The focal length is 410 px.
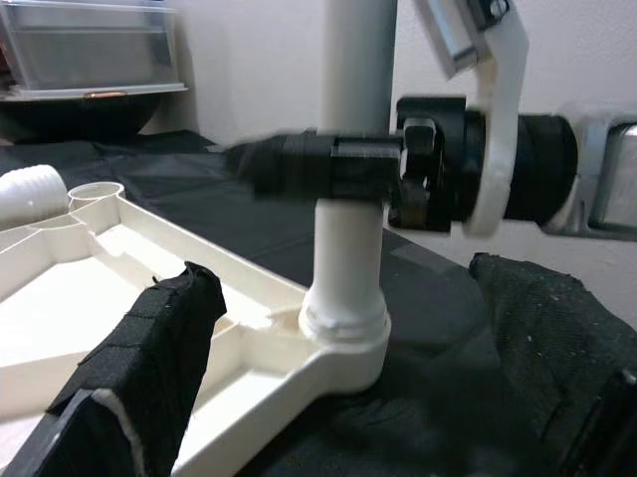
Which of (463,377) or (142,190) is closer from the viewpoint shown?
(463,377)

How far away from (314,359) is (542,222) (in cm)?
13.6

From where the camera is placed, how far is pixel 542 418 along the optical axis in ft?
0.240

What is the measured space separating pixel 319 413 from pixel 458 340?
0.118 meters

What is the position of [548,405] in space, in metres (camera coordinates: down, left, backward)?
(0.030, -0.040, -0.072)

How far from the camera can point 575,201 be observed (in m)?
0.154

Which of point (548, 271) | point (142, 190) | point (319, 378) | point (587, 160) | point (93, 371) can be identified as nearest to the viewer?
point (93, 371)

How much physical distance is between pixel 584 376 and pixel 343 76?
15.2 cm

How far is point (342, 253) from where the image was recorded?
8.81 inches

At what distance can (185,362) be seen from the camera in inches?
3.12

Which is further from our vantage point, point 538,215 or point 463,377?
point 463,377

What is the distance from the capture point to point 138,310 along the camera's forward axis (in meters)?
0.077

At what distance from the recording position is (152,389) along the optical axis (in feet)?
0.218

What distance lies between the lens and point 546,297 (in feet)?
0.255

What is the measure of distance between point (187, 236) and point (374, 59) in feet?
0.834

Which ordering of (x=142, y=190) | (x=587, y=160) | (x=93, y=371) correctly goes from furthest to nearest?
(x=142, y=190) > (x=587, y=160) > (x=93, y=371)

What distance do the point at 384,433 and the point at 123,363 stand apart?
19.1cm

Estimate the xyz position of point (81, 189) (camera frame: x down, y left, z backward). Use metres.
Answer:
(-0.050, 0.246, -0.411)

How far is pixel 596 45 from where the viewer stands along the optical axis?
0.964ft

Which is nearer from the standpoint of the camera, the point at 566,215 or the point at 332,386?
the point at 566,215

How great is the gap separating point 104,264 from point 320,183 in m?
0.258

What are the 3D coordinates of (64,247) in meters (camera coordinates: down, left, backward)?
(0.008, 0.224, -0.350)

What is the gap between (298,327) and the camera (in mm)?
260
